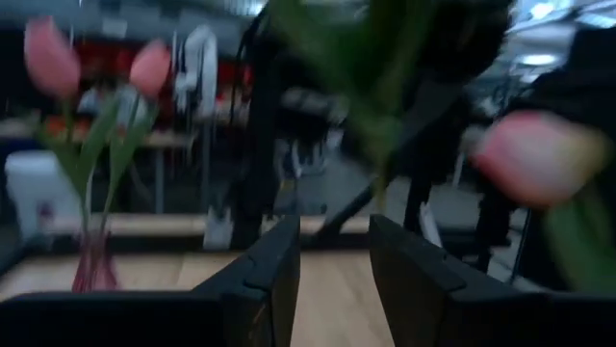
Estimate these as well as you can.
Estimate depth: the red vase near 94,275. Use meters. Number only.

0.33

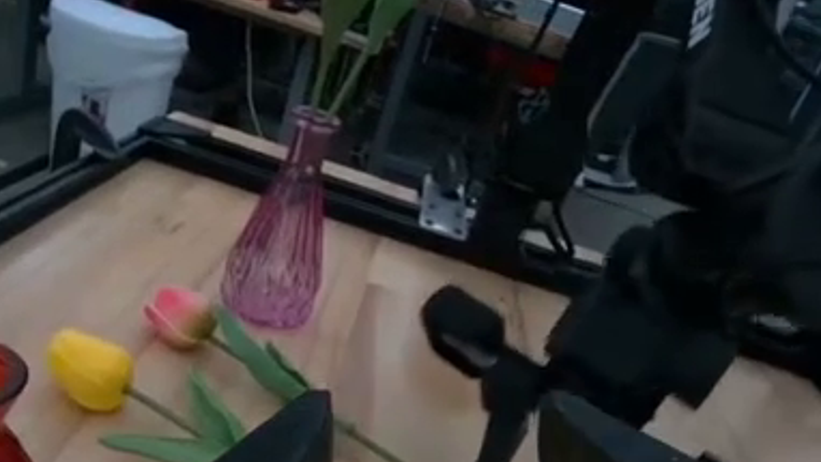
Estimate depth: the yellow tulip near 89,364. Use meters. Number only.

0.35

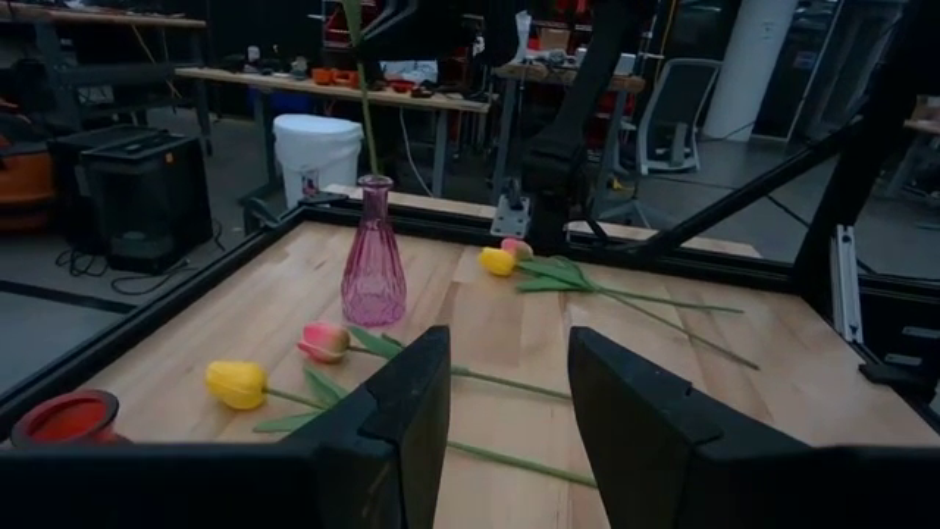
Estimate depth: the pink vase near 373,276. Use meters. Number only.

0.48

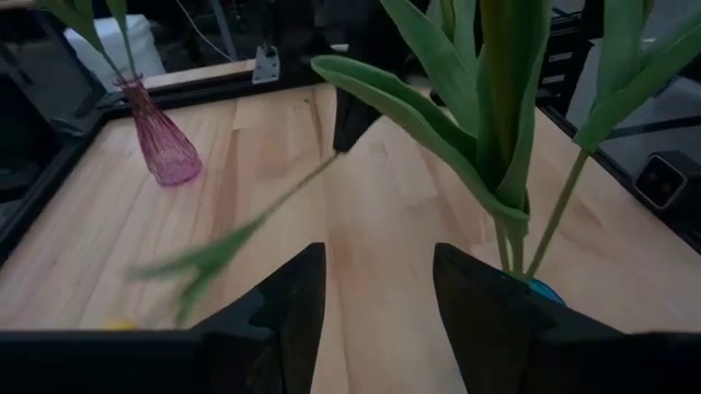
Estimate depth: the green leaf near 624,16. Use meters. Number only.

0.15

